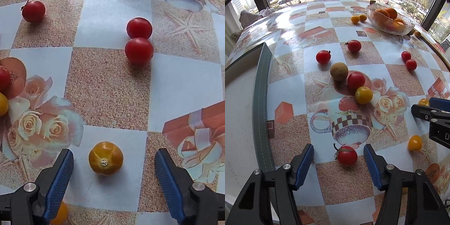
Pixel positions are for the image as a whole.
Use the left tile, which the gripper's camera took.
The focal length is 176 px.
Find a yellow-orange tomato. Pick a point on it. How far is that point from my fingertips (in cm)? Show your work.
Where the fingertips would meet: at (114, 156), depth ~ 12.9 cm
Yellow-orange tomato: at (106, 157), depth ~ 10.5 cm
Forward = object depth - fingertip depth = 10.5 - 12.9 = -2.4 cm
Right of the fingertips ~ -0.5 cm
Down from the fingertips ~ -0.6 cm
Total distance = sqrt(forward**2 + right**2 + down**2) = sqrt((-2.4)**2 + (-0.5)**2 + (-0.6)**2) = 2.5 cm
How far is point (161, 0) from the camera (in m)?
0.147
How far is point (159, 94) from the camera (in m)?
0.131
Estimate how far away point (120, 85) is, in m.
0.133
